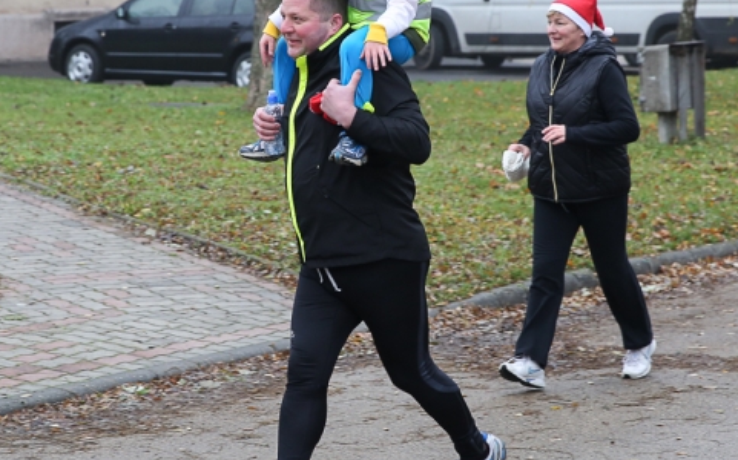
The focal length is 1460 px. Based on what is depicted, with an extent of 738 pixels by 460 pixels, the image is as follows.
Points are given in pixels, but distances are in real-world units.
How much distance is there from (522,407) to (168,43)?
50.5ft

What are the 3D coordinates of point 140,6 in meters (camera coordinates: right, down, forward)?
(-3.35, -3.27, 21.35)

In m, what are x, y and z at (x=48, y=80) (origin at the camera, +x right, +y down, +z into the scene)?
(-4.48, -2.09, 20.33)

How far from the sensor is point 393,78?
4.66 m

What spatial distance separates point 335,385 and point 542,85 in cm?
175

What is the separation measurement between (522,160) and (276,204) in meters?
4.30

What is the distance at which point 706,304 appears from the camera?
8.89 m

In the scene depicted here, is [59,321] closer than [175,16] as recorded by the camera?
Yes

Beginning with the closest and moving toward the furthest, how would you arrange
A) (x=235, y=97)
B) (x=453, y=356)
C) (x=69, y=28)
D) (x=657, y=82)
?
(x=453, y=356) < (x=657, y=82) < (x=235, y=97) < (x=69, y=28)

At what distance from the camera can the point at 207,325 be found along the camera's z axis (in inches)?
317

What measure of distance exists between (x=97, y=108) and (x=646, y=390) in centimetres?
1086

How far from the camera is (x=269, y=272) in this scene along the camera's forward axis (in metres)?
9.32

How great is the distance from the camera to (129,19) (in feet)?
70.0

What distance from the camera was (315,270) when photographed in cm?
467

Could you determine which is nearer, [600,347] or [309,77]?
[309,77]

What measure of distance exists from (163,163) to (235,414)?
6261 millimetres

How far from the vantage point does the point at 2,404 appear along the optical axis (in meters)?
6.47

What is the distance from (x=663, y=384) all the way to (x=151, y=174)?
239 inches

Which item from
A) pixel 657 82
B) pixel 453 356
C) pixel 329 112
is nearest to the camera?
pixel 329 112

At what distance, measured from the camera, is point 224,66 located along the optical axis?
20.9m

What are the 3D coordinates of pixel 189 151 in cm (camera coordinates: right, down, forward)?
(-162, -71, 1318)

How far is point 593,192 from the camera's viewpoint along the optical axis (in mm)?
6764
